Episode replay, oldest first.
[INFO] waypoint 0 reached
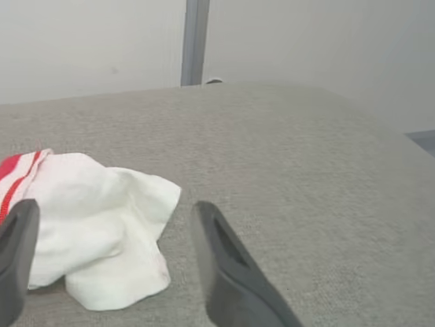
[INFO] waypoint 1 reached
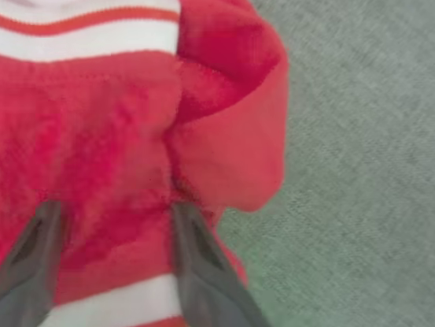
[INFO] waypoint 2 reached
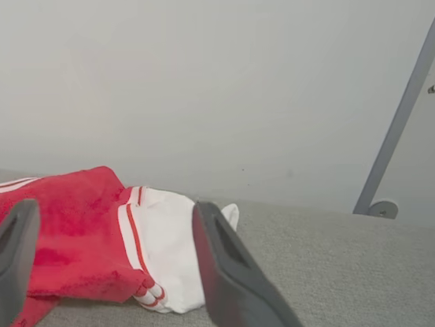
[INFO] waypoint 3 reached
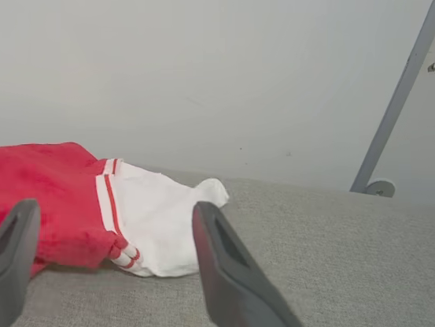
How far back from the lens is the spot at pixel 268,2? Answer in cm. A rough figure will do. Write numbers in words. forty-nine centimetres
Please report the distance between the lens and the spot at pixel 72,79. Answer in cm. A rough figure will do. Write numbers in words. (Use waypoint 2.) fifty centimetres
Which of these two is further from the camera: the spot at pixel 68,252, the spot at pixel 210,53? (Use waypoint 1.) the spot at pixel 210,53
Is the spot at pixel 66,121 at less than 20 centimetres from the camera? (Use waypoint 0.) no
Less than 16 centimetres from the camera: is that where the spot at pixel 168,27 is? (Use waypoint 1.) yes
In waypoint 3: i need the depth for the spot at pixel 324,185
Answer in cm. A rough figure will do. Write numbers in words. sixty-three centimetres
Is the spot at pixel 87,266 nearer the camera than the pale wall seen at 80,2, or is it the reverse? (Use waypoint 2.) the spot at pixel 87,266
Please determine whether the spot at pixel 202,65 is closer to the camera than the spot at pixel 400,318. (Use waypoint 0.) no
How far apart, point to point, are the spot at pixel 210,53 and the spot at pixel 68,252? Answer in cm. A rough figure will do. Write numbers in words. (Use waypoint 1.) seven centimetres
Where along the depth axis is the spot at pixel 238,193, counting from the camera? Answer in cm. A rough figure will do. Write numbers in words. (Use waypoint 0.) twenty-seven centimetres
